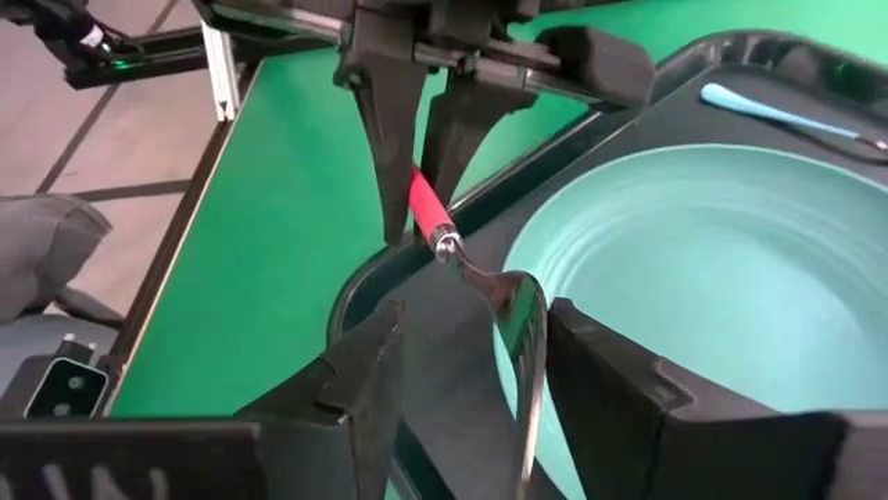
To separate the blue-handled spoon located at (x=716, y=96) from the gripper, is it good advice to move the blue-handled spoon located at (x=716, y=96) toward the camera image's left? no
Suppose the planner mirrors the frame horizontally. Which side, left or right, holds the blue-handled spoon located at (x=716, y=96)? left
